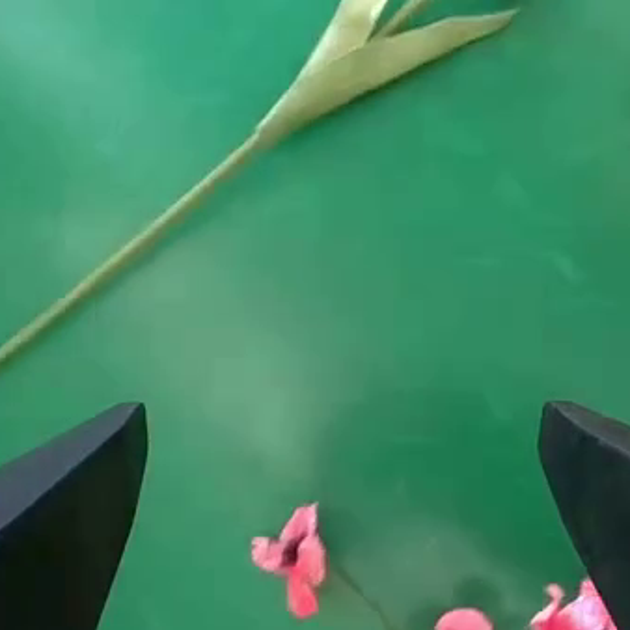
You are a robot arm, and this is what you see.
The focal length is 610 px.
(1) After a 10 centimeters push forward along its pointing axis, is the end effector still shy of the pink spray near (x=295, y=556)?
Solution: No
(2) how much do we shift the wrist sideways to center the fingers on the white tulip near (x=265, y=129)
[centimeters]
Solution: 2.4 centimeters left, approximately.
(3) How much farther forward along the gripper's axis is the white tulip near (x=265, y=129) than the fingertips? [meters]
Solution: I'd say 0.142 meters.
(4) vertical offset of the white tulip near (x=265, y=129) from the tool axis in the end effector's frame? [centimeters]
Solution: It's 4.6 centimeters up in the gripper's frame.
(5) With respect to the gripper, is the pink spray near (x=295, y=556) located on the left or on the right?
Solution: Left!
